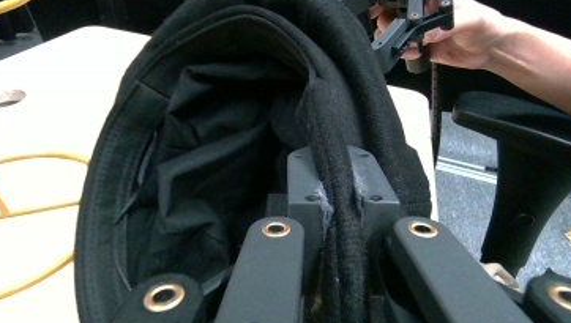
camera depth of the spot at (89, 208) ... 186 mm.
black chair in frame ... True.
